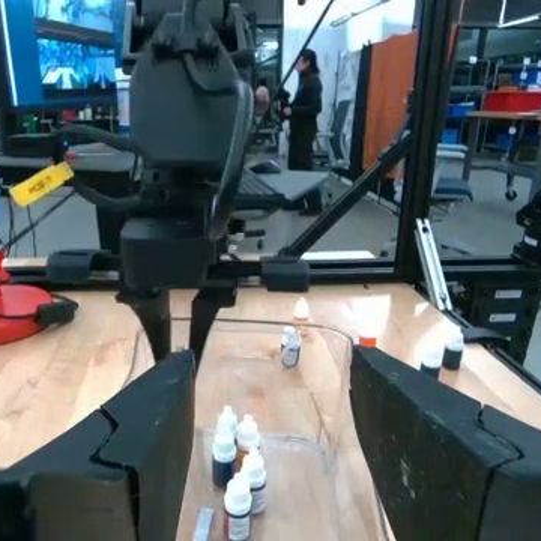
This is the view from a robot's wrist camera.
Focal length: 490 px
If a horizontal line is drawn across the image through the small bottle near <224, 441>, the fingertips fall above it.
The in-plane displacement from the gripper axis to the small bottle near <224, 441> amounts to 10 mm left and 200 mm down.
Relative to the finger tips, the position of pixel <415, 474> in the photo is lower.
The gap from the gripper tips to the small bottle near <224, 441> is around 298 mm.
